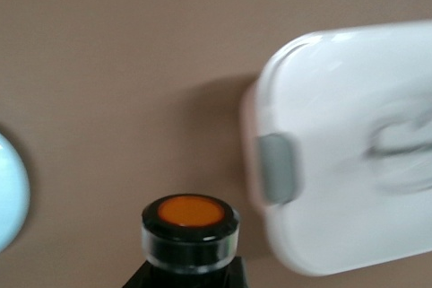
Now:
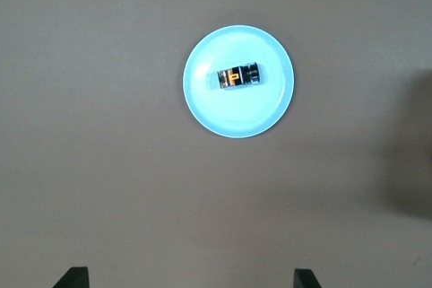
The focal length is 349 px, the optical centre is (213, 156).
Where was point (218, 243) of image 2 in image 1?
out of view
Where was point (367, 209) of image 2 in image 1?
hidden
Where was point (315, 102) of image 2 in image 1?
[70, 175]
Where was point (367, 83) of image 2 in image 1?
[128, 128]
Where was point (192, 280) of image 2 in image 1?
out of view
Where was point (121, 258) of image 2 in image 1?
out of view
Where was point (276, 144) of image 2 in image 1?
[41, 247]
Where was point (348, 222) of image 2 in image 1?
out of view
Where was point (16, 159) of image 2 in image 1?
out of view
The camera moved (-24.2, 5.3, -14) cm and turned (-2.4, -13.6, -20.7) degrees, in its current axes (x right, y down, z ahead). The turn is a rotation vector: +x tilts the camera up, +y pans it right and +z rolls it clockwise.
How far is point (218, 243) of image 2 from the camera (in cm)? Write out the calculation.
Same point in image 1: out of view, so can't triangulate
Estimated depth ≈ 65.4 cm
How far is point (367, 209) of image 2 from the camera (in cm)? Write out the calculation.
Same point in image 1: hidden, so can't triangulate
Estimated depth ≈ 62.0 cm
